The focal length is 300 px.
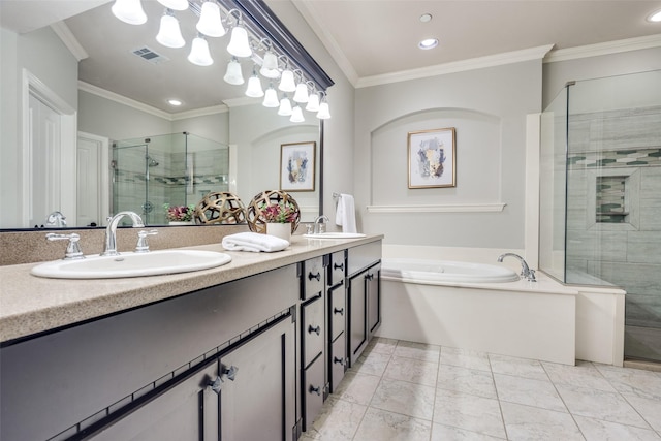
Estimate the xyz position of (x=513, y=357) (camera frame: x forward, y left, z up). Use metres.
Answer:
(2.09, -1.26, -0.94)

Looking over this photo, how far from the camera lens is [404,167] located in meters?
3.32

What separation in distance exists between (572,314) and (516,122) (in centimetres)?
180

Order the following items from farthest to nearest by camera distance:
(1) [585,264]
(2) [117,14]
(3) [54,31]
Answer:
(1) [585,264] → (2) [117,14] → (3) [54,31]

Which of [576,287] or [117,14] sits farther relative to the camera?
[576,287]

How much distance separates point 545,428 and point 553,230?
1.75 meters

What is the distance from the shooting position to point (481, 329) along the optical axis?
2.18m

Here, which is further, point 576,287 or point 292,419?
point 576,287

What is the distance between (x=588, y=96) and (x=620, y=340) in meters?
1.92

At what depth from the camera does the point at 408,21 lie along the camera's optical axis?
242cm

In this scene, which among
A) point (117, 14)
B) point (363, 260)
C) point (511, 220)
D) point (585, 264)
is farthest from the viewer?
point (511, 220)

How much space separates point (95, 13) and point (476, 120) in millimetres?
3072

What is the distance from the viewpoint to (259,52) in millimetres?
1831

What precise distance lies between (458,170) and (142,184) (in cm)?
282

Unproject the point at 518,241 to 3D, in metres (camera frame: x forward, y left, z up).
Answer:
(2.89, -1.79, -0.20)

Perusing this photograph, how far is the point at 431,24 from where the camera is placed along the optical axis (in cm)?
246

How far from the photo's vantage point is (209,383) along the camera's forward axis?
0.73 metres

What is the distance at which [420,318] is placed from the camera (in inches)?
92.0

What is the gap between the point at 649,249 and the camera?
2.46 meters

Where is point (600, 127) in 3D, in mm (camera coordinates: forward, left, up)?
(2570, -2280, 785)

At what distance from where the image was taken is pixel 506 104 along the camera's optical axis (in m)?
2.93

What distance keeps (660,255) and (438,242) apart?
1.67m

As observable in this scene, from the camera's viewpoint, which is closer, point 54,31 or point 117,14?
point 54,31
